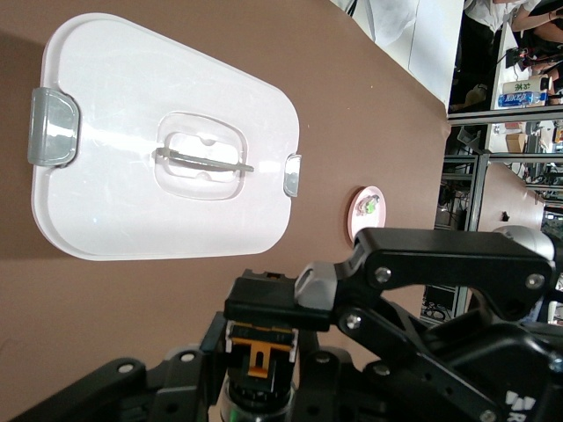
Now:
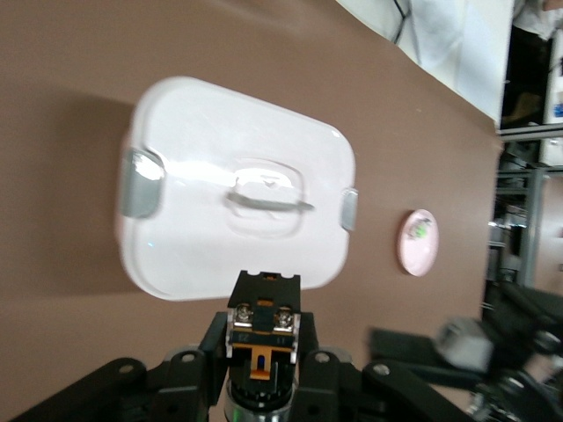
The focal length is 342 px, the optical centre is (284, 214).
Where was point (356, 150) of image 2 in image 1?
[307, 121]
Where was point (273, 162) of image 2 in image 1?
[210, 118]
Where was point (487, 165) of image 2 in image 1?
[436, 147]
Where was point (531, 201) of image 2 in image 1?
[475, 186]
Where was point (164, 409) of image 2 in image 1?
on the gripper
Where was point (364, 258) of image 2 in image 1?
[313, 231]
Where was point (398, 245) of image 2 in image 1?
[347, 220]
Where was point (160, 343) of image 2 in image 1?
[90, 313]
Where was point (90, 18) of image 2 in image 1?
out of view
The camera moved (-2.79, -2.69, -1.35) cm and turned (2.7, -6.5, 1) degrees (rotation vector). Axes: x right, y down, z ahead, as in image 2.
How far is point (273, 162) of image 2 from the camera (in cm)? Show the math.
Same point in image 1: (210, 118)
Lens distortion: small
With the camera's turn undone = (210, 118) rotated by (-2.7, 6.5, -1) degrees = (249, 138)
Disparity in x = 249 - 273 = -24 px
Pixels from centre = 249 - 284 = -35 px
Depth = (focal length * move right - pixels from centre * move ahead) / disparity = (342 * (-2.79) - (-35) * (-1.35)) / (-24) = (-954.18 - 47.25) / (-24) = -1001.43 / (-24) = 41.7 cm
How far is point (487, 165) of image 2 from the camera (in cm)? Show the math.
Same point in image 1: (436, 147)
Lens distortion: small
With the camera's turn undone = (436, 147) rotated by (-2.7, 6.5, -1) degrees = (482, 157)
Disparity in y = 157 - 165 = -8 px, too small to triangulate
Depth ≈ 123.4 cm
